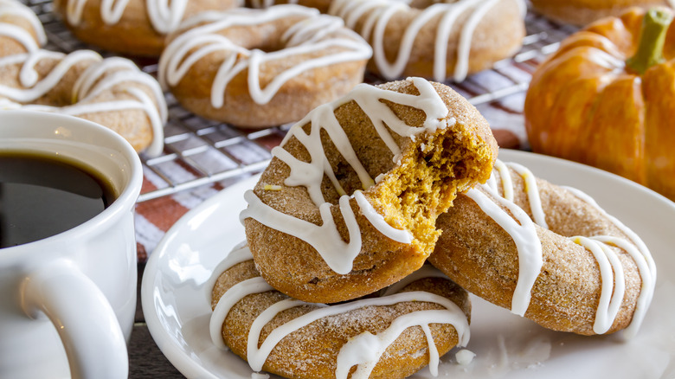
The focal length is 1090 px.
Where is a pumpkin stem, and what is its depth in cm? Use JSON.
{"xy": [651, 41], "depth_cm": 43.0}
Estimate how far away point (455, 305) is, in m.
0.331
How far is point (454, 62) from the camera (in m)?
0.516
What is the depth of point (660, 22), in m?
0.428
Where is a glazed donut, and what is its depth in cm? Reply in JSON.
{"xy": [364, 189], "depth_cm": 33.0}
